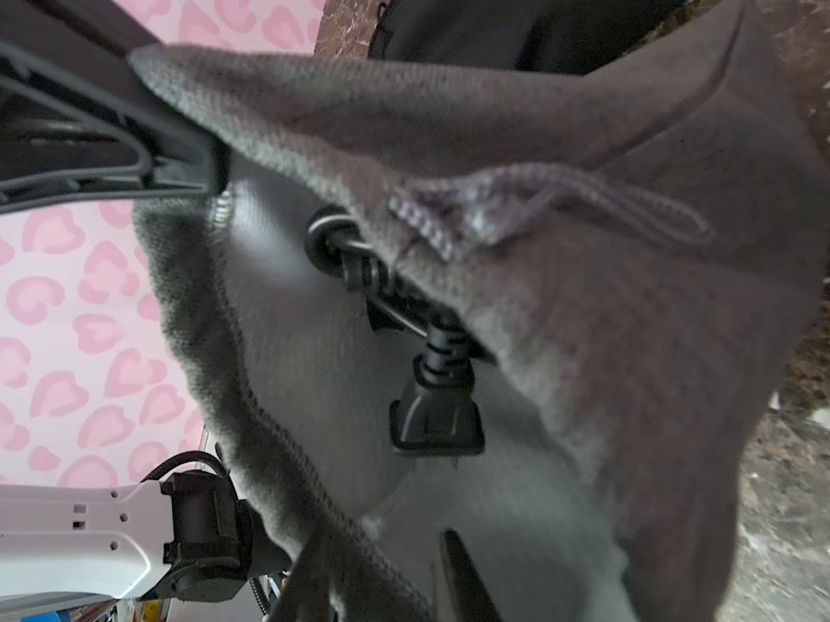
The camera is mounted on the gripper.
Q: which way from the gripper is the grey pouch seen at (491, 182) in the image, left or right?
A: right
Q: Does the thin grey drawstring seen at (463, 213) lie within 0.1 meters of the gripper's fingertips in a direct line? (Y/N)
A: Y
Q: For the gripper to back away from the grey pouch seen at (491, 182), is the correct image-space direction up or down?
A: down
